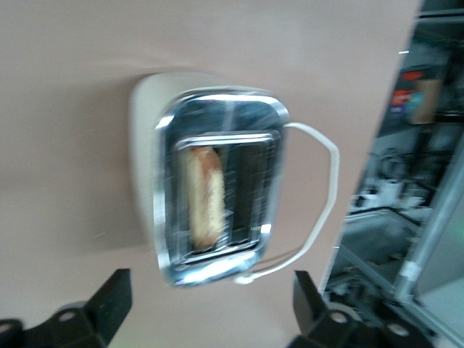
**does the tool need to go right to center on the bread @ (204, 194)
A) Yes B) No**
B)

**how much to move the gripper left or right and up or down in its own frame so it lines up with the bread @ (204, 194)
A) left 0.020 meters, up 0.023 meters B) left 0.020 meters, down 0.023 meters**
A)

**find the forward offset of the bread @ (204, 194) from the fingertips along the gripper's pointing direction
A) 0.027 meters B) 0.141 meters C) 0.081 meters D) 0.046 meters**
B)

